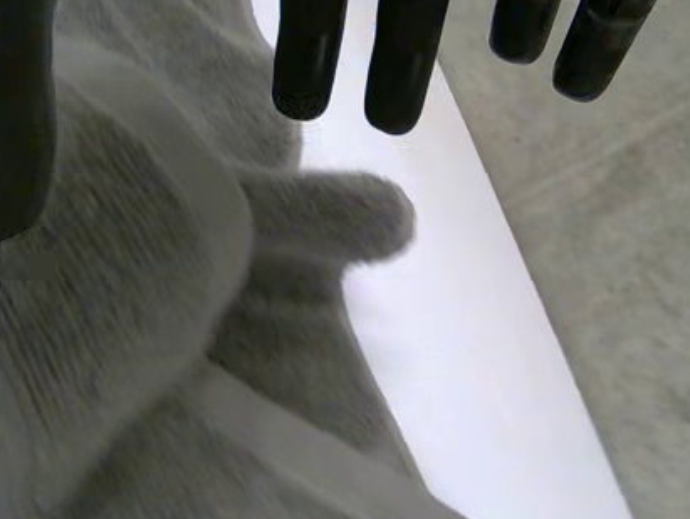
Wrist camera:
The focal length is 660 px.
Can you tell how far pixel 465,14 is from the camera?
Close to 65.7 cm.
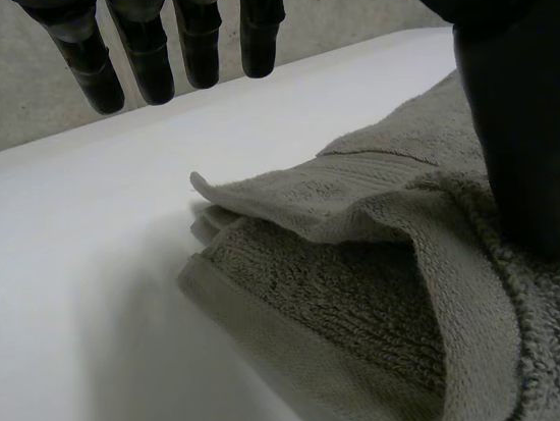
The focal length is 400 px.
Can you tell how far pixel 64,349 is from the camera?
Close to 17.3 cm.
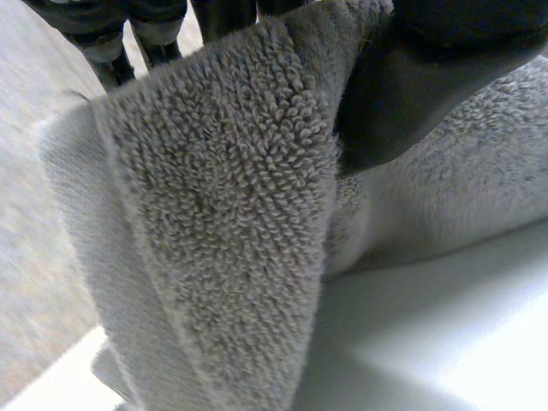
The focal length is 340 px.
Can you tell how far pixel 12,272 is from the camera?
Close to 48.7 cm.
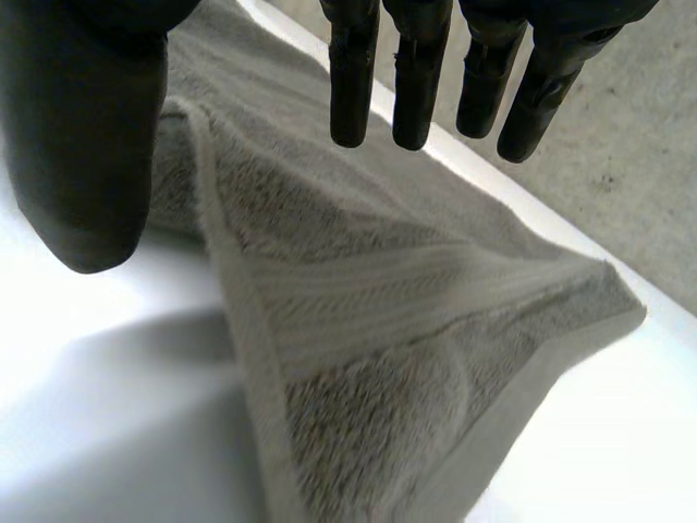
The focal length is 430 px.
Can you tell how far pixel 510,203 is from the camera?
Close to 55.5 cm.
